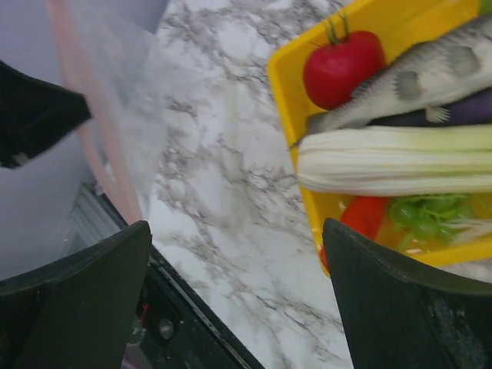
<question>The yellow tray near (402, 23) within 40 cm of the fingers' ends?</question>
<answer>Yes</answer>
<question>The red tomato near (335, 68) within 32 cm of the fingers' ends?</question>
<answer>Yes</answer>
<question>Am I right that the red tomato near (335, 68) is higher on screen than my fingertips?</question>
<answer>Yes</answer>
